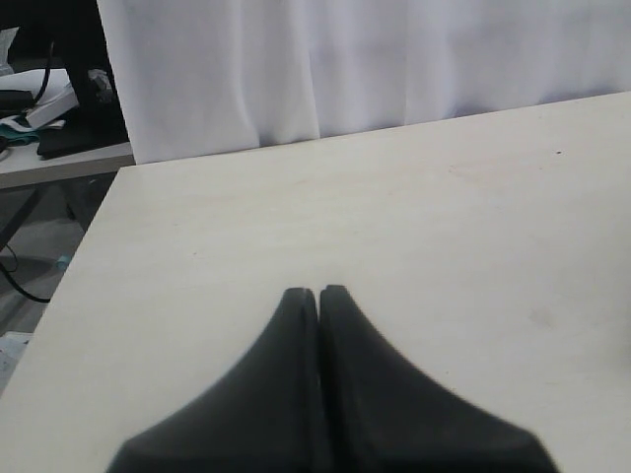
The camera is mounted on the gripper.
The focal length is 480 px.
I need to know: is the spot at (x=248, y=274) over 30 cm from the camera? yes
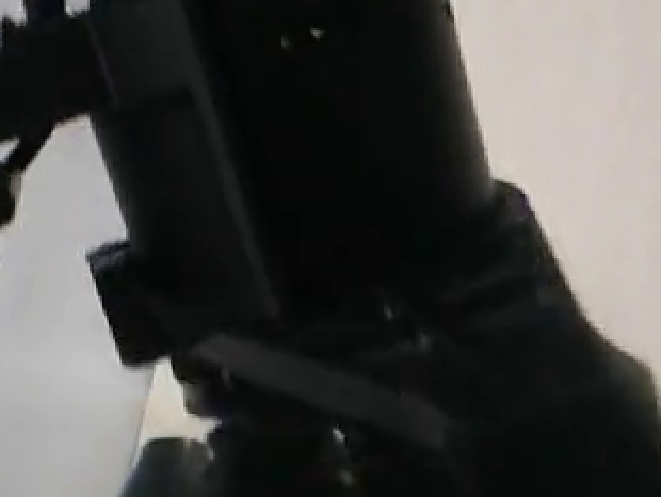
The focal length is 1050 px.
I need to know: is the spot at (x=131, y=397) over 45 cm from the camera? yes
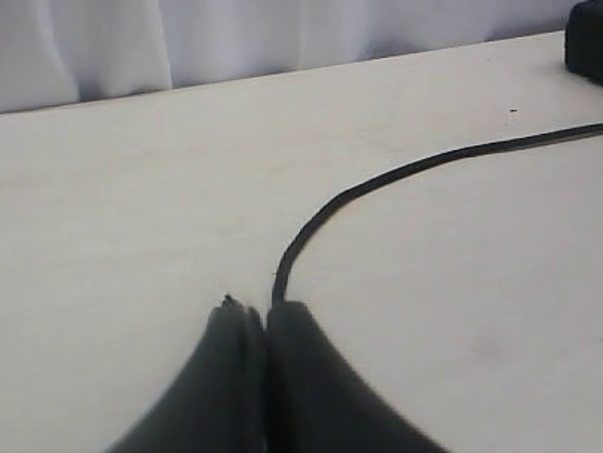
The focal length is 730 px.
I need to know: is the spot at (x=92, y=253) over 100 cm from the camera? no
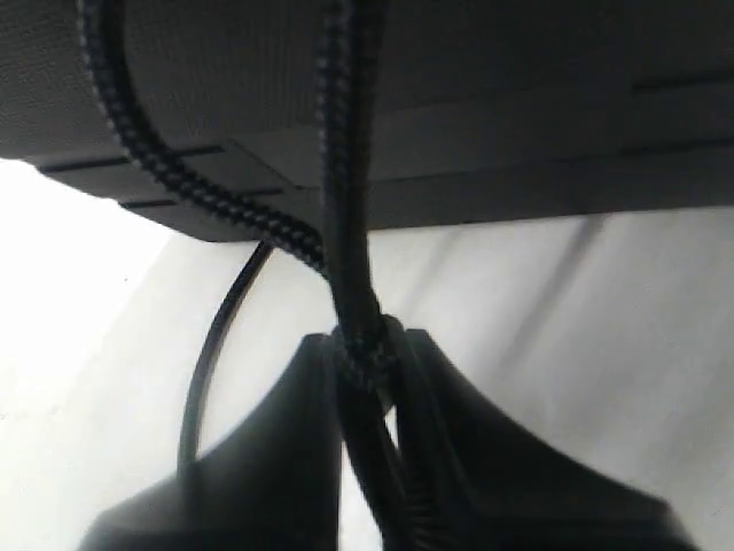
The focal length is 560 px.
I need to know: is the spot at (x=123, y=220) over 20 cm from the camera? yes
